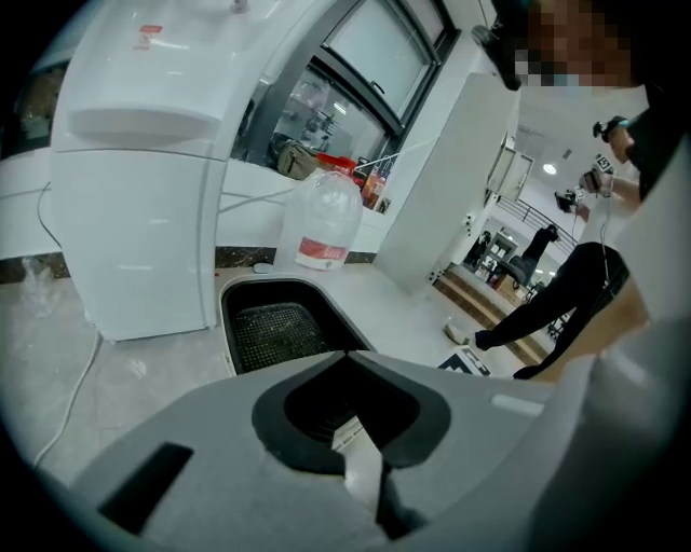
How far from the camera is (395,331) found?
0.68m

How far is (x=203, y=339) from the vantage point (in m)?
0.29

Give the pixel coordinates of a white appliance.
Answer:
[140, 183]

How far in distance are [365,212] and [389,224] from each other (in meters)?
0.30

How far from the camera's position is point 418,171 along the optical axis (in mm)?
1010

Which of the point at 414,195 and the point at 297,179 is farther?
the point at 414,195

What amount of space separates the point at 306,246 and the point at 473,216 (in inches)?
44.10

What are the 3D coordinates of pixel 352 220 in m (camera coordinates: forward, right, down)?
(0.518, 0.023, -0.163)

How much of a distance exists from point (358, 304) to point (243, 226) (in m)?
0.58

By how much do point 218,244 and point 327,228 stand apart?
401mm

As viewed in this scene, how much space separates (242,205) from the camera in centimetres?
48.4

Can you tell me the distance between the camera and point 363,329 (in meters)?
0.61

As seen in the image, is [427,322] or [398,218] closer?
[427,322]

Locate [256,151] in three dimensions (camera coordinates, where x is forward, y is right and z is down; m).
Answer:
(0.579, -0.399, -0.533)

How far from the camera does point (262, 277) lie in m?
0.29

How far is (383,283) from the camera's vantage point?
1098 millimetres

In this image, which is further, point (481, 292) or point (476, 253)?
point (476, 253)

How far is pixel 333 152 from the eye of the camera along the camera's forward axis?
1063 millimetres
